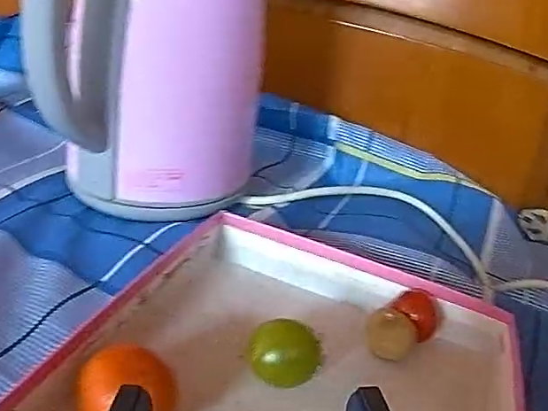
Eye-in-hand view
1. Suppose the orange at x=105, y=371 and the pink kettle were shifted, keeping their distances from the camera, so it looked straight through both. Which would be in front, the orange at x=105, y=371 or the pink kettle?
the orange
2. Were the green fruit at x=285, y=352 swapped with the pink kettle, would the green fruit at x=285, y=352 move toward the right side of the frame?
no
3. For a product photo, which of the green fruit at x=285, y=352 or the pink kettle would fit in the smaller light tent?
the green fruit
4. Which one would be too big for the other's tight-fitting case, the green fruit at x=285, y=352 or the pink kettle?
the pink kettle
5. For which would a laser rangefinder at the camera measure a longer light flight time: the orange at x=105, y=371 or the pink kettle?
the pink kettle
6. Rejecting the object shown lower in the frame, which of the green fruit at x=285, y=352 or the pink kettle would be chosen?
the pink kettle
